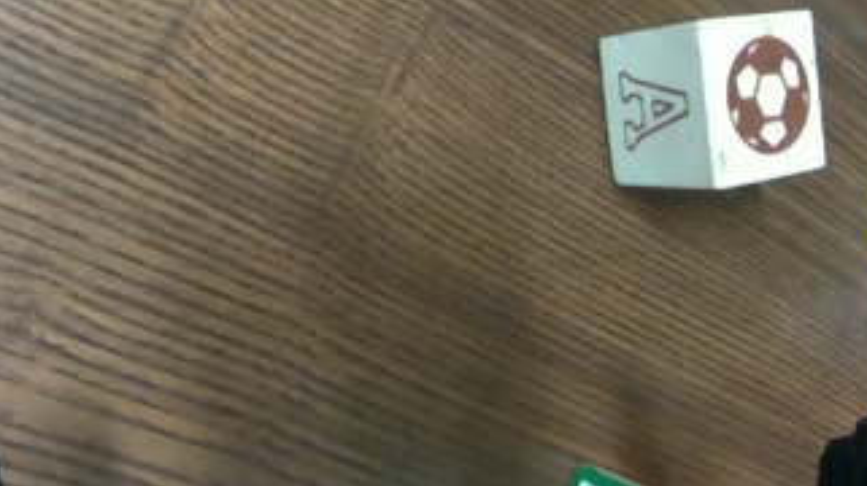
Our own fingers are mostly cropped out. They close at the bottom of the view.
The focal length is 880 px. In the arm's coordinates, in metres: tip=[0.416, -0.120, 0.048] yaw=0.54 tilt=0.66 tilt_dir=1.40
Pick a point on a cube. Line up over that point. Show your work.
Cube: pixel (711, 98)
Spot straight below the gripper: (261, 360)
Offset right in the image: about 0.072 m
Offset up in the image: about 0.046 m
Image right, in the arm's axes = (cos(yaw), sin(yaw)) = (cos(0.54), sin(0.54)) = (0.858, 0.514)
Image up, in the arm's axes = (-sin(yaw), cos(yaw)) = (-0.514, 0.858)
Move = offset right * image right + offset up * image up = 0.072 * (0.858, 0.514) + 0.046 * (-0.514, 0.858) = (0.038, 0.076) m
Goal = tip + move = (0.416, -0.120) + (0.038, 0.076) = (0.454, -0.044) m
Distance to move = sqrt(0.038^2 + 0.076^2) = 0.085 m
Lined up before the move (within 0.02 m)? 0.085 >= 0.02, so no
